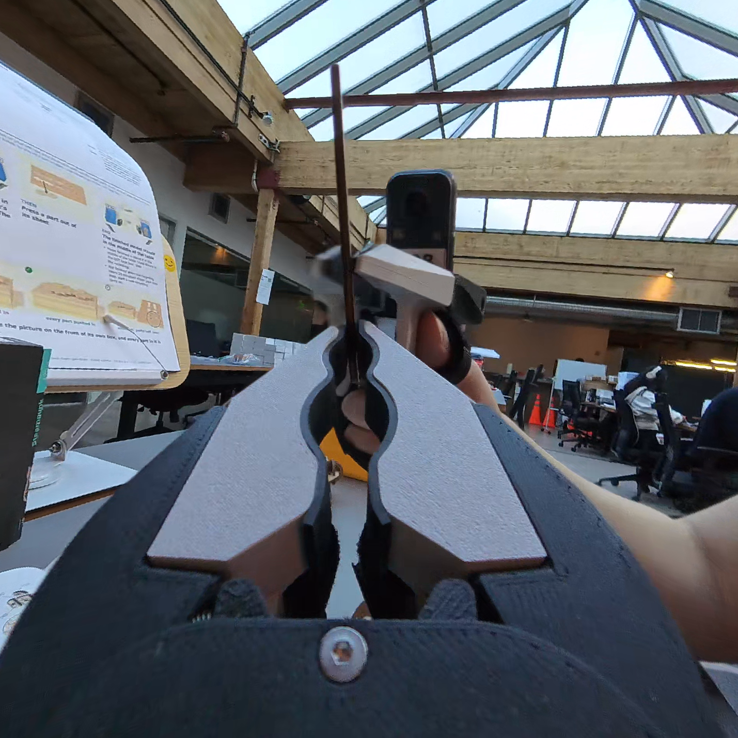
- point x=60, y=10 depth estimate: 3.301 metres
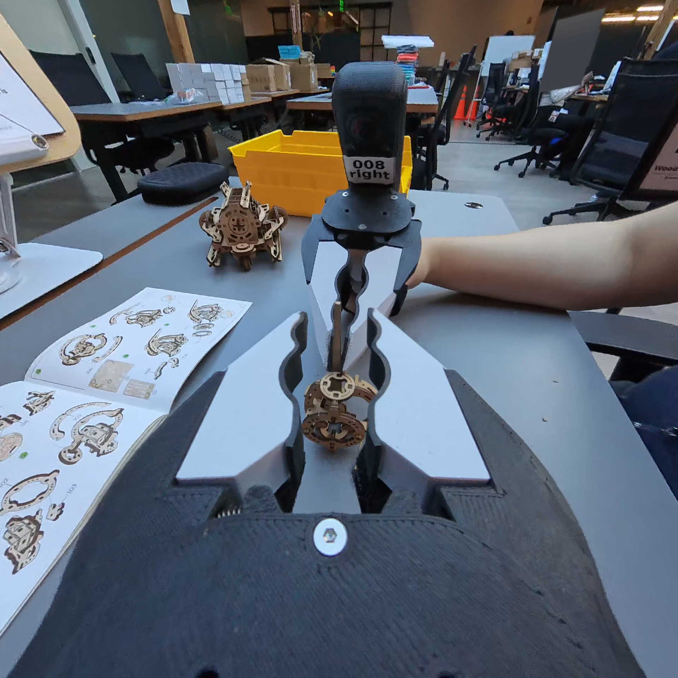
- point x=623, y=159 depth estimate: 1.948 metres
